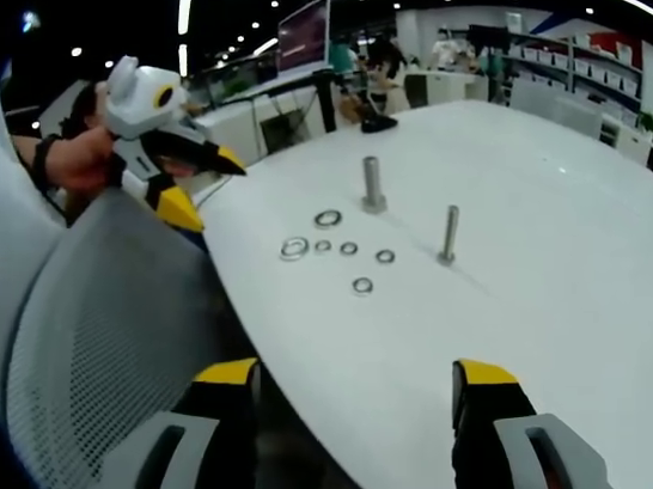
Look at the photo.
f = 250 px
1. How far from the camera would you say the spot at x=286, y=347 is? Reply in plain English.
Along the camera's viewing axis, the spot at x=286, y=347 is 19.4 centimetres out.
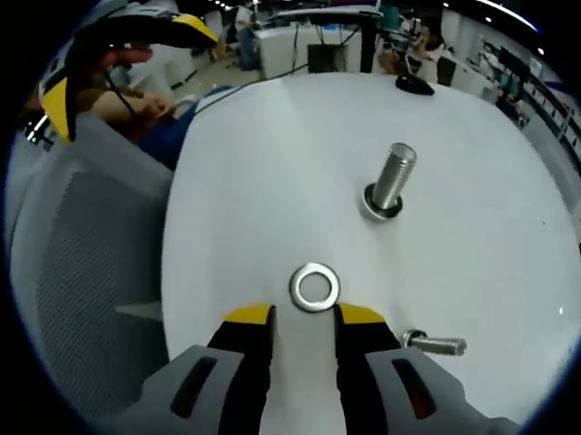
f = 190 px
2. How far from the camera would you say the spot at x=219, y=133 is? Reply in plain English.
Along the camera's viewing axis, the spot at x=219, y=133 is 23.6 centimetres out.
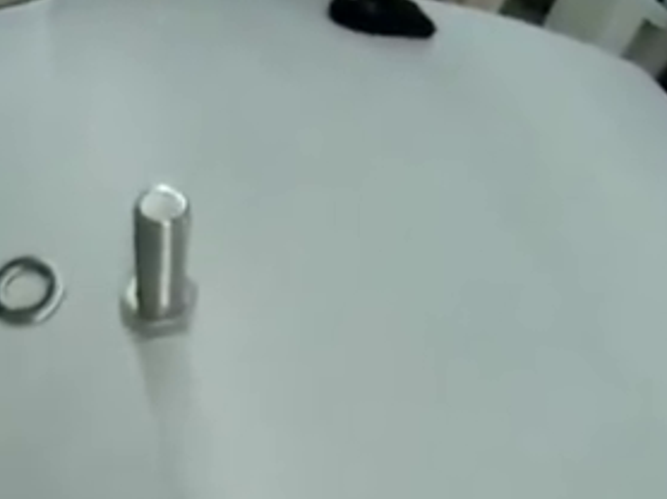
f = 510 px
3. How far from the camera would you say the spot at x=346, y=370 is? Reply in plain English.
Along the camera's viewing axis, the spot at x=346, y=370 is 22.0 centimetres out.
